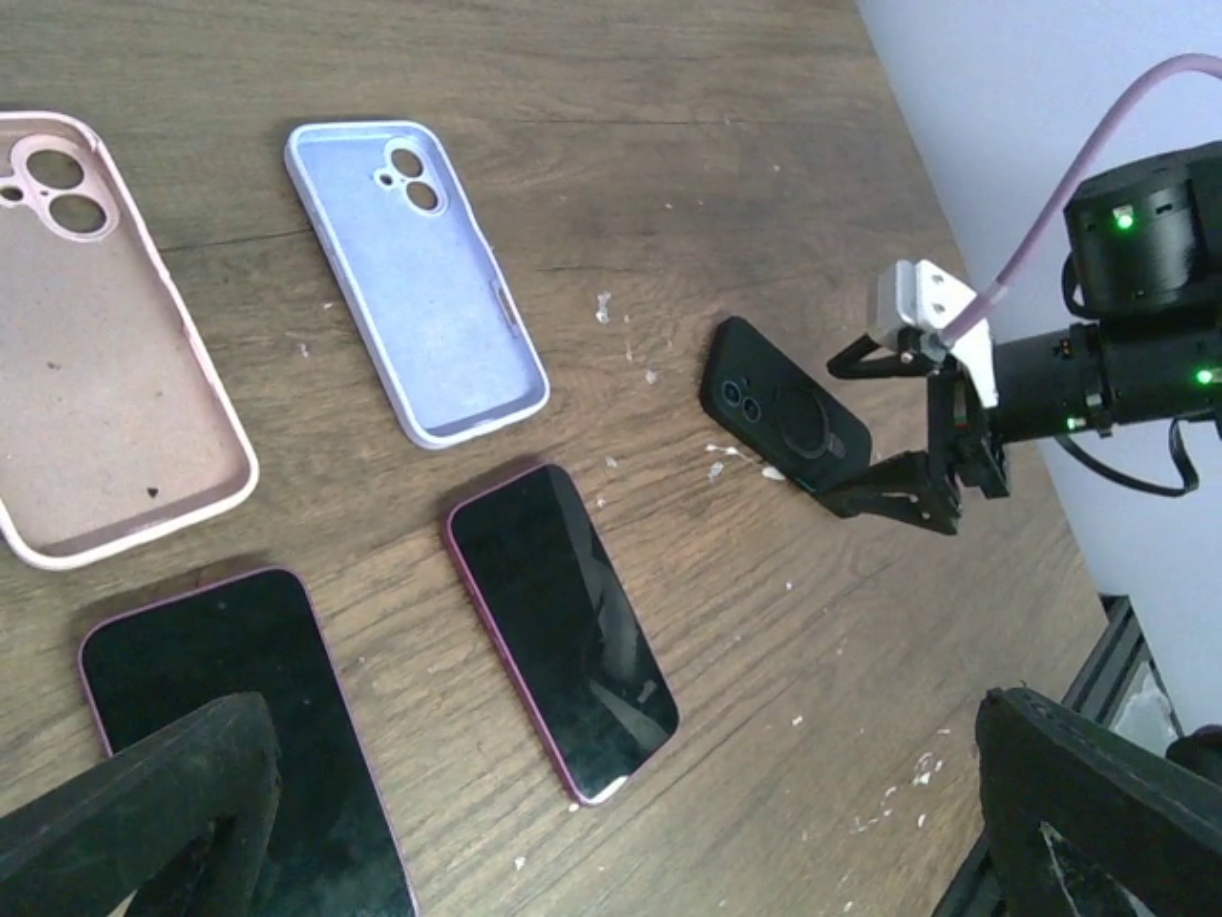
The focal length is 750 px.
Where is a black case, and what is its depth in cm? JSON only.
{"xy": [783, 409], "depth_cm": 48.1}
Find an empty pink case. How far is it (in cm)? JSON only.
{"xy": [96, 363], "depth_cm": 25.5}
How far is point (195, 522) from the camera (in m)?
0.261
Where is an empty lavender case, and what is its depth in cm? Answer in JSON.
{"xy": [411, 277], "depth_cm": 34.3}
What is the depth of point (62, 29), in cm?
28.0
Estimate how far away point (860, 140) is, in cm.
67.1
